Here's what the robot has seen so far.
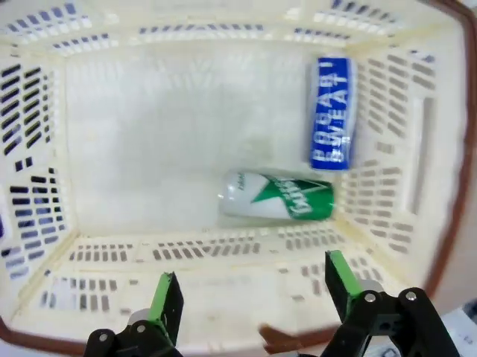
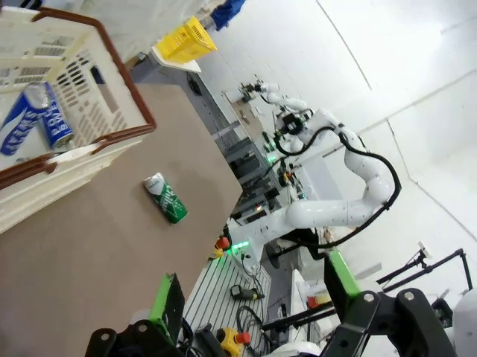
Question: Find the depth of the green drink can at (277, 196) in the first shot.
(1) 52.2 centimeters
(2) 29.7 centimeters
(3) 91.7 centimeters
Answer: 2

